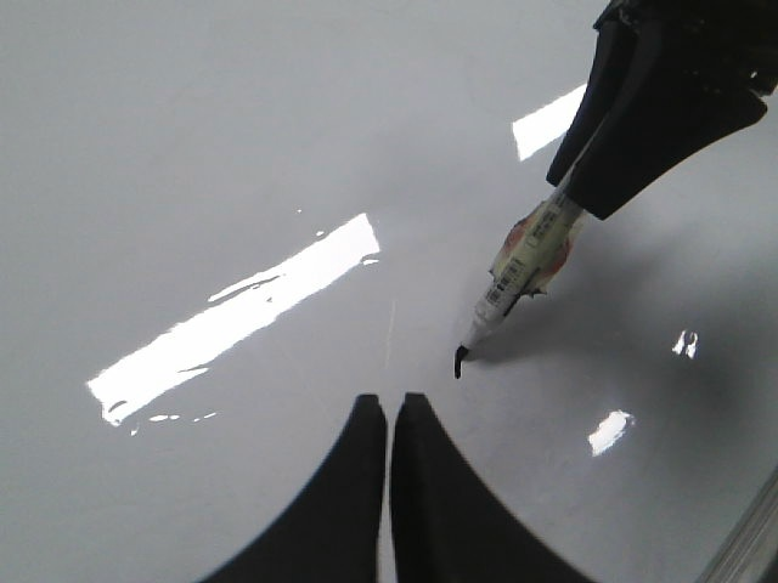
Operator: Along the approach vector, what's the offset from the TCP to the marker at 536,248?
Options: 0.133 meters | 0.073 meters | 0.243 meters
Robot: 0.133 meters
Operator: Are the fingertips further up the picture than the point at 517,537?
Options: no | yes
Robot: yes
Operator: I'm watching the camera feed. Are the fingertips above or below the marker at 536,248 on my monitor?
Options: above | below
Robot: below
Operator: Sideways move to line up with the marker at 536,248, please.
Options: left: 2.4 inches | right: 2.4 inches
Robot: right: 2.4 inches
